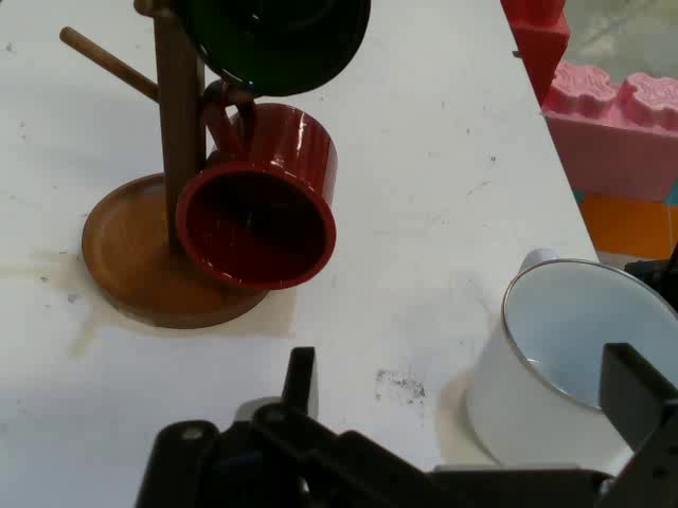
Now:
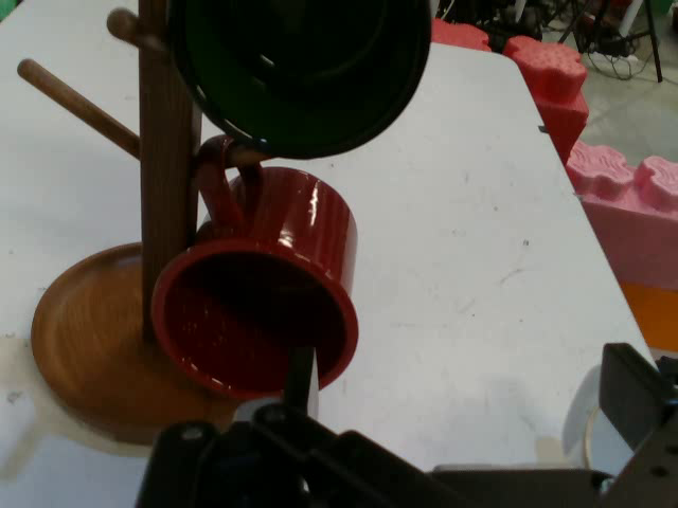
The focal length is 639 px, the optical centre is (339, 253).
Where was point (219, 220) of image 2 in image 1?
[224, 148]
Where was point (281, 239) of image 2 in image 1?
[272, 161]
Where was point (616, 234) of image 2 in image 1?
[600, 150]
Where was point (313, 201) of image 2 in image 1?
[298, 130]
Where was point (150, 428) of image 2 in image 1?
[182, 316]
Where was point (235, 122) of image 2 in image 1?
[229, 69]
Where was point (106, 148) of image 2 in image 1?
[122, 93]
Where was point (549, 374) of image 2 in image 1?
[505, 266]
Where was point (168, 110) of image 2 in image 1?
[178, 62]
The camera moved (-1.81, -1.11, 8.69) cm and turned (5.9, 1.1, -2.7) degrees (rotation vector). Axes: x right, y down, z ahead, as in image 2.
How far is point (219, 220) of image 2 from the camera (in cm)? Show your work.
Same point in image 1: (224, 148)
Lens distortion: small
Corrected for the turn = (224, 148) rotated by (-5.9, -1.1, 2.7) degrees = (216, 209)
Disparity in y = 209 - 220 = -11 px
Pixels from centre = 209 - 253 = -44 px
Depth = (focal length × move down - pixels from centre × move ahead) / disparity = (639 × (-1.11) - (-44) × 8.69) / (-11) = (-709.29 - (-382.36)) / (-11) = -326.93 / (-11) = 29.7 cm
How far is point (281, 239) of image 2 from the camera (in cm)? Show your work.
Same point in image 1: (272, 161)
Lens distortion: small
Corrected for the turn = (272, 161) rotated by (-5.9, -1.1, 2.7) degrees = (263, 224)
Disparity in x = 263 - 281 = -18 px
Pixels from centre = 263 - 339 = -76 px
Depth = (focal length × move right - pixels from centre × move ahead) / disparity = (639 × (-1.81) - (-76) × 8.69) / (-18) = (-1156.59 - (-660.44)) / (-18) = -496.15 / (-18) = 27.6 cm
